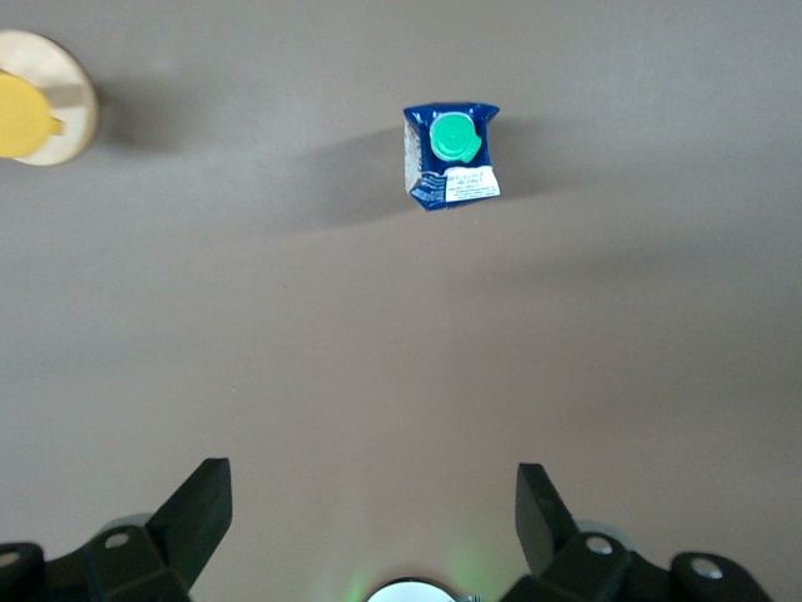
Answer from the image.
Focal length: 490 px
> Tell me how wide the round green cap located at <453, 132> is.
3.3 cm
